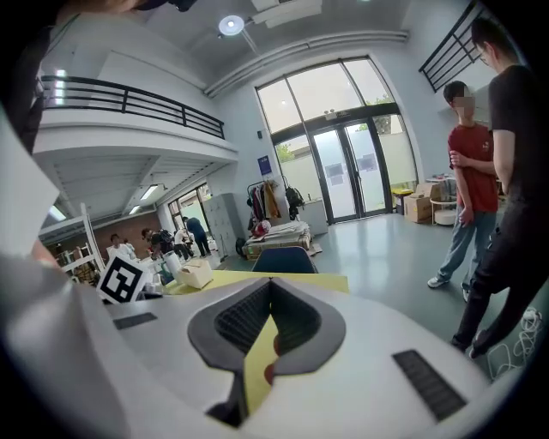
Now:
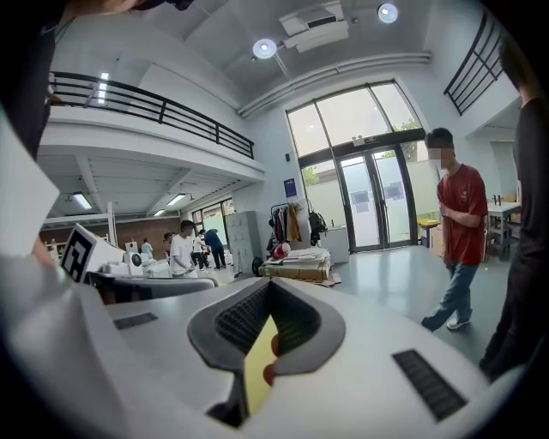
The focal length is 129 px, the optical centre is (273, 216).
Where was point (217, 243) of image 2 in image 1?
[198, 231]
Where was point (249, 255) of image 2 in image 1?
[231, 237]
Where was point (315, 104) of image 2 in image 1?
[285, 79]
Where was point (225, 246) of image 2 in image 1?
[207, 233]
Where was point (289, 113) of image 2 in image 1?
[259, 90]
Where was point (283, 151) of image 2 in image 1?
[255, 128]
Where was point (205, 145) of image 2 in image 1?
[173, 129]
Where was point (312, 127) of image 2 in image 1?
[284, 103]
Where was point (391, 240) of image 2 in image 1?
[367, 209]
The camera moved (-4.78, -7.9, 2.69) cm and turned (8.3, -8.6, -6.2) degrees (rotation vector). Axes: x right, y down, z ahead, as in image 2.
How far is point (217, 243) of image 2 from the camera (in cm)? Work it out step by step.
Same point in image 1: (198, 231)
Lens distortion: too large to triangulate
Depth by eye ≈ 394.5 cm
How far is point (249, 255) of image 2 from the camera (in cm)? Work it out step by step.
Same point in image 1: (231, 237)
Lens distortion: small
Without the rotation = (231, 237) rotated by (-8.3, 8.6, 6.2) degrees = (248, 252)
Disparity in y = 252 - 255 = -3 px, too small to triangulate
Depth by eye ≈ 348.2 cm
